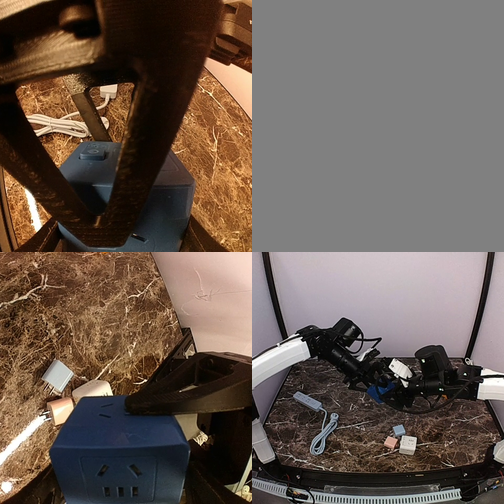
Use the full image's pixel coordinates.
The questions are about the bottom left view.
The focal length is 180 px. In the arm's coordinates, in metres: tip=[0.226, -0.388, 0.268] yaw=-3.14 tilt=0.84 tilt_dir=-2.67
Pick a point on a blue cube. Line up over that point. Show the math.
Blue cube: pixel (119, 462)
Going straight down, the gripper lands at: (124, 474)
Gap right in the picture ≈ -0.018 m
Gap up in the picture ≈ 0.023 m
Picture right, in the arm's axes = (cos(yaw), sin(yaw)) = (cos(-3.14), sin(-3.14)) = (-1.000, -0.002)
Picture up, in the arm's axes = (-sin(yaw), cos(yaw)) = (0.002, -1.000)
Move = gap right × picture right + gap up × picture up = -0.018 × (-1.000, -0.002) + 0.023 × (0.002, -1.000) = (0.018, -0.023) m
Target = tip + move = (0.226, -0.388) + (0.018, -0.023) = (0.244, -0.411) m
Length of the move = √(0.018² + (-0.023)²) = 0.029 m
Lined up before the move (within 0.02 m)? 0.029 ≥ 0.02, so no
